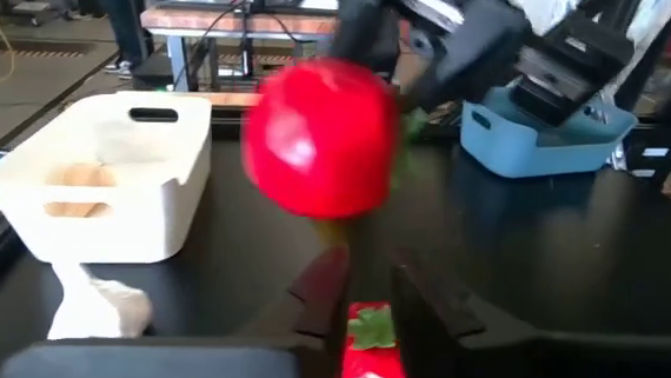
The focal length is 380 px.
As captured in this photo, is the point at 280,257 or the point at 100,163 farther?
the point at 100,163

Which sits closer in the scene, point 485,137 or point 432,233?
point 432,233

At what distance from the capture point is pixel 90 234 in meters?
0.31

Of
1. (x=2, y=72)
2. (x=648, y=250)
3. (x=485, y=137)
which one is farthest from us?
(x=2, y=72)

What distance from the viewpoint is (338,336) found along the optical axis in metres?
0.07

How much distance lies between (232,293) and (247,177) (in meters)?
0.18

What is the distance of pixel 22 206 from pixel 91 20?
19.322ft

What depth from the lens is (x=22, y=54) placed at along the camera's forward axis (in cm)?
361.9

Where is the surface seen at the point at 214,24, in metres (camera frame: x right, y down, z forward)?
(-0.457, -0.624, 1.448)

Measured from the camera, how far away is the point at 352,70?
0.520 ft

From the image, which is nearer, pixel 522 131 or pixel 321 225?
pixel 321 225

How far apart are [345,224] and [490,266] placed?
0.14m

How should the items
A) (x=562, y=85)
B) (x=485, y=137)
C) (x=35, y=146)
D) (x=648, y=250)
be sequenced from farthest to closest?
1. (x=485, y=137)
2. (x=648, y=250)
3. (x=35, y=146)
4. (x=562, y=85)

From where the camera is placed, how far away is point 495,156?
482 millimetres

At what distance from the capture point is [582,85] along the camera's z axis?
0.19 metres

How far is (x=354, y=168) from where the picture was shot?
144 millimetres

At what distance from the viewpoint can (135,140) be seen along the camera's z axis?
45.3 centimetres

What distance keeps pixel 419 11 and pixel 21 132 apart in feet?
9.78

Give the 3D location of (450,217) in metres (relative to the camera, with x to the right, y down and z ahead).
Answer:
(0.126, 0.031, 0.417)

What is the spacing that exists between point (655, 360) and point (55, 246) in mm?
381

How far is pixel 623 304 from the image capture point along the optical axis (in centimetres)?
32.6

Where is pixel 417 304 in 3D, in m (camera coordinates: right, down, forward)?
(0.017, 0.023, 0.077)

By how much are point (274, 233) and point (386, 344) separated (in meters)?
0.19
